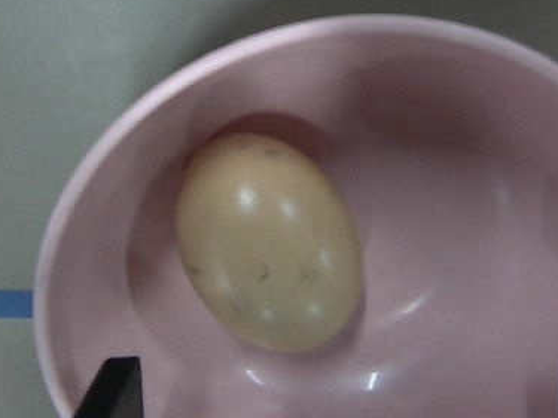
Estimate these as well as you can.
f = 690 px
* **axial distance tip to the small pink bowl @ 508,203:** 2 centimeters
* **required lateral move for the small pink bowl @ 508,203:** right
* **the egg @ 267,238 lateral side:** left
